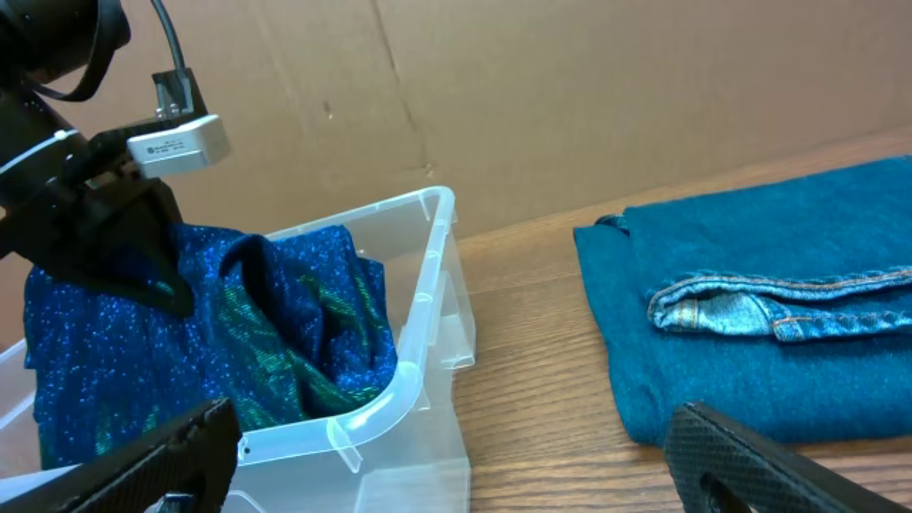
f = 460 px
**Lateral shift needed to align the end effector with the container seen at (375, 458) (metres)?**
0.033 metres left

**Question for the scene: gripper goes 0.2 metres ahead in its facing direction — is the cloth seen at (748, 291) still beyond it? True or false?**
false

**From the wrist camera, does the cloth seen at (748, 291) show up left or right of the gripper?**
right

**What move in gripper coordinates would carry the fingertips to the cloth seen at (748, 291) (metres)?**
0.178 metres right, 0.064 metres down, 0.172 metres forward

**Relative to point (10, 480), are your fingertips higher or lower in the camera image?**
higher

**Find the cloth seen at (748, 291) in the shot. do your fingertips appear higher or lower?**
lower

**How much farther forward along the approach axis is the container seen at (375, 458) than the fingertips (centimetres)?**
around 6.9 centimetres

